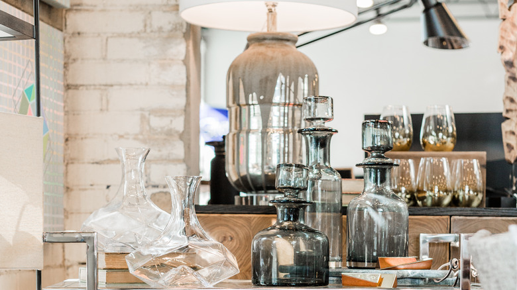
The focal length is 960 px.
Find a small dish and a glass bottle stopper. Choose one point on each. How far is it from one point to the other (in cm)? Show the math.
Small dish: pixel (413, 265), depth ≈ 171.3 cm
Glass bottle stopper: pixel (377, 141), depth ≈ 177.7 cm
Offset across the image ≈ 22.9 cm
Depth offset = 177.7 - 171.3 = 6.4 cm
Straight-line distance = sqrt(offset across the image^2 + depth offset^2) = sqrt(22.9^2 + 6.4^2) = 23.8 cm
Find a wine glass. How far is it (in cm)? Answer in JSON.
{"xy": [433, 182], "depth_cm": 265.5}
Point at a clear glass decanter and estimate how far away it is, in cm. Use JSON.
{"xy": [322, 175], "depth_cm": 180.1}
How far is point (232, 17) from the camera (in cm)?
274.2
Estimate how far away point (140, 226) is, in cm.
174.5
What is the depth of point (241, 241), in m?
2.587
